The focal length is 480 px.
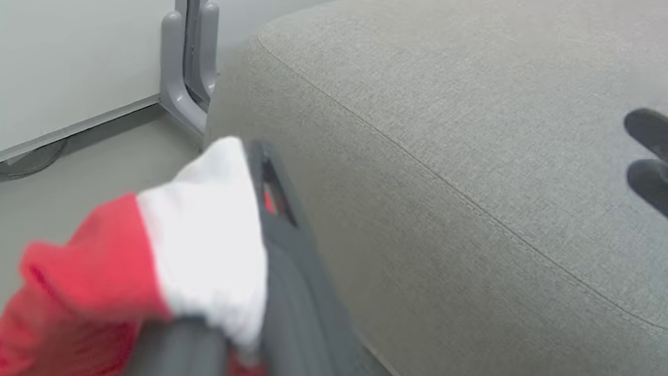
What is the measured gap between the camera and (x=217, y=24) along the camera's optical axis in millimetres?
816

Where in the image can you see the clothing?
(61, 330)

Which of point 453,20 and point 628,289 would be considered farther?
point 453,20

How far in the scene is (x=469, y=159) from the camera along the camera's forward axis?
1.440ft

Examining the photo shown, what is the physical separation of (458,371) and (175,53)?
640 millimetres

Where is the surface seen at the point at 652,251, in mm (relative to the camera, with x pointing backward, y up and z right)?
(-404, -46, 240)

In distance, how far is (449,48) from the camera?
550 mm

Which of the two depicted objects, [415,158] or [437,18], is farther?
[437,18]

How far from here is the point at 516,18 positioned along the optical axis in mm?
653

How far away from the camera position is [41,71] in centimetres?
60.8

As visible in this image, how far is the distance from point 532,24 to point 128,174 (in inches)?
25.88

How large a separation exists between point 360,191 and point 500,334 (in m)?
0.161

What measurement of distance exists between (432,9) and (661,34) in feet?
1.211

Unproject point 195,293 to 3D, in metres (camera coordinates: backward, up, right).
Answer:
(-0.060, -0.013, -0.018)

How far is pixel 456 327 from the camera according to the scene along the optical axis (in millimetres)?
441

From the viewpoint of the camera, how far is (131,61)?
72.3 centimetres

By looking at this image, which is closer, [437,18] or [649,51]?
[437,18]

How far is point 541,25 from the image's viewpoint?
65.4cm
